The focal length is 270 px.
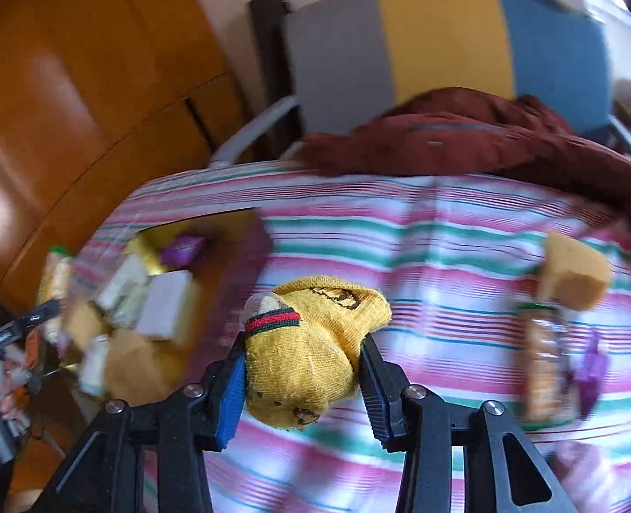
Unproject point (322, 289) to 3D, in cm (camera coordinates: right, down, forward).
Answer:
(0.3, 1.5, 12.5)

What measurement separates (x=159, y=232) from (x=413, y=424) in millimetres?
427

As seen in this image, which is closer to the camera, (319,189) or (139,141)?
(319,189)

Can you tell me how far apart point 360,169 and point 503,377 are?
30.2cm

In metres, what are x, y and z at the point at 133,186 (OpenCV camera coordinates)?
(-0.695, -0.278, 0.855)

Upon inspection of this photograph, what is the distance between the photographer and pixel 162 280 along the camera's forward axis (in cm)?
31.4

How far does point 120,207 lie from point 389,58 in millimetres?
952

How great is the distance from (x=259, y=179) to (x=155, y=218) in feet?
0.870

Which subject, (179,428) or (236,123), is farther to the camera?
(236,123)

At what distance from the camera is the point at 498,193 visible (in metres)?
0.282

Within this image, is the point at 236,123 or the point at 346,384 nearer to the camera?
the point at 346,384

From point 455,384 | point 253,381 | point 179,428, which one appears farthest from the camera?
point 455,384

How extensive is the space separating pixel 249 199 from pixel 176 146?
84.0cm

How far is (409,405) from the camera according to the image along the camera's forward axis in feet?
0.234

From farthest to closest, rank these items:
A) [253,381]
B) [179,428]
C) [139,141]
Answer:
[139,141] > [253,381] > [179,428]

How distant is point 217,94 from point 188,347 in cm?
126.9

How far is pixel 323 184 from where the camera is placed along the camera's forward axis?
384 mm

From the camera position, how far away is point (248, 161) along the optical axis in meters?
1.354

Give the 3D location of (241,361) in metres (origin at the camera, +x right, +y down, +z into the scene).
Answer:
(-0.027, 0.039, 0.094)

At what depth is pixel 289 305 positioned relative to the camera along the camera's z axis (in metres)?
0.115

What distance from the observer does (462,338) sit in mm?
191

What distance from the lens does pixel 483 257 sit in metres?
0.231

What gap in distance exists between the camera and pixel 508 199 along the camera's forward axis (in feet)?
0.888
